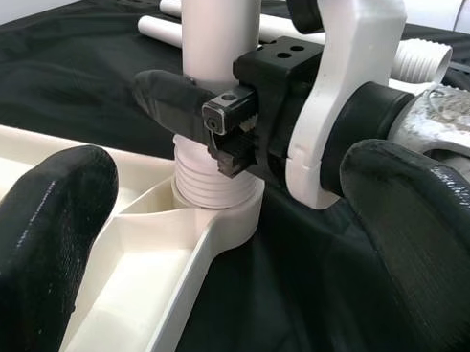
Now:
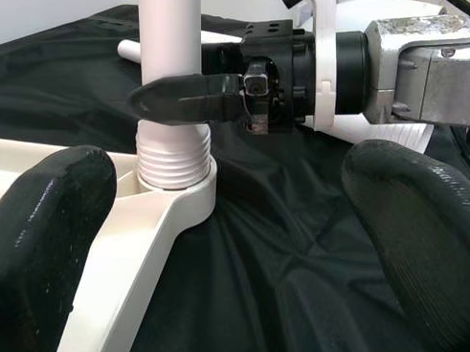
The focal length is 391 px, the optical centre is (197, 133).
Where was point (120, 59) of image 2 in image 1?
[140, 36]
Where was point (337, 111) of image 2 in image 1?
moved
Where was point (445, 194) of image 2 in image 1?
on the gripper
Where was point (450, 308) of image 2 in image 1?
on the gripper
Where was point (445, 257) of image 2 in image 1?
on the gripper
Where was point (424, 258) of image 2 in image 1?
on the gripper
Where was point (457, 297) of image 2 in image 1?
on the gripper
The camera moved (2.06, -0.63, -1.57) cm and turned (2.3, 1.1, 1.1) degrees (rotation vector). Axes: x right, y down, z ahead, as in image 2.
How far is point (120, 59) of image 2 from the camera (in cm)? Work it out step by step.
In image 1: (140, 36)
Lens distortion: small
Corrected for the turn = (140, 36) rotated by (-2.3, -1.1, -1.1) degrees = (131, 53)
Disparity in x = 131 - 120 = 11 px
Pixels from centre = 131 - 197 = -66 px
Depth = (focal length * move right - pixels from centre * move ahead) / disparity = (391 * 2.06 - (-66) * (-1.57)) / 11 = (805.46 - 103.62) / 11 = 701.84 / 11 = 63.8 cm
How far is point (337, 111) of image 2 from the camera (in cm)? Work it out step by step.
In image 1: it moved, so can't triangulate
Estimated depth: about 23.1 cm
